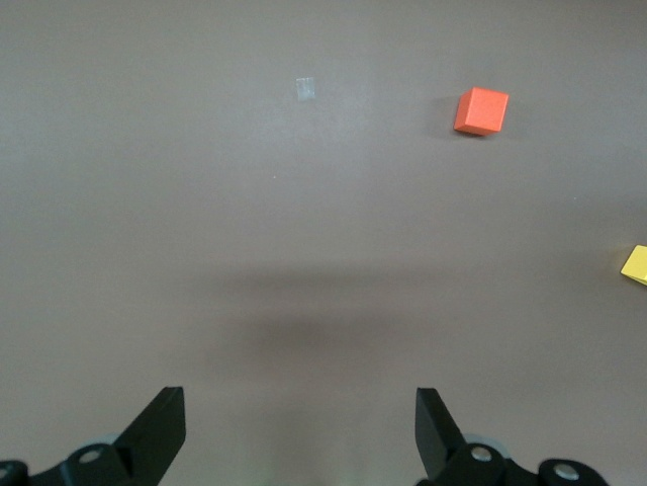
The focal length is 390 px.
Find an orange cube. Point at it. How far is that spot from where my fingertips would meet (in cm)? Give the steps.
Where the fingertips would meet: at (301, 395), depth ≈ 16.4 cm
Orange cube: at (481, 106), depth ≈ 51.9 cm
Forward = object depth − fingertip depth = 51.9 − 16.4 = 35.5 cm
Right of the fingertips ≈ 21.7 cm
Down from the fingertips ≈ -24.9 cm
Total distance = √(forward² + right² + down²) = √(35.5² + 21.7² + (-24.9)²) = 48.5 cm
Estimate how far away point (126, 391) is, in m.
0.628
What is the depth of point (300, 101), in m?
0.554
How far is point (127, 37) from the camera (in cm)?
53.6
